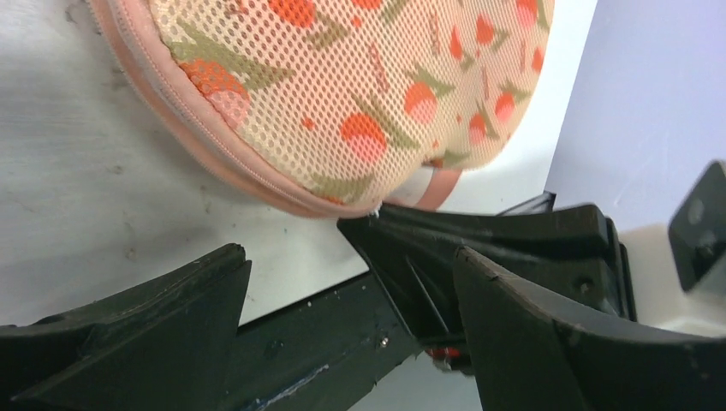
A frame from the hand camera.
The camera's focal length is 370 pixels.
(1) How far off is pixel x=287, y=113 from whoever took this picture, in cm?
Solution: 13.1
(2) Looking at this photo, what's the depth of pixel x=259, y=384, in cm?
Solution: 23.2
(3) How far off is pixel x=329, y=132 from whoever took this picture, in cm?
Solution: 14.5
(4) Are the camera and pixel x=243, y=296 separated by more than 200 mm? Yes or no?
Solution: no
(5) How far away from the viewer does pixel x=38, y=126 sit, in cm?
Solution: 11.8
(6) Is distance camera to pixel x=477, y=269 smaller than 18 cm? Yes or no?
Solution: yes
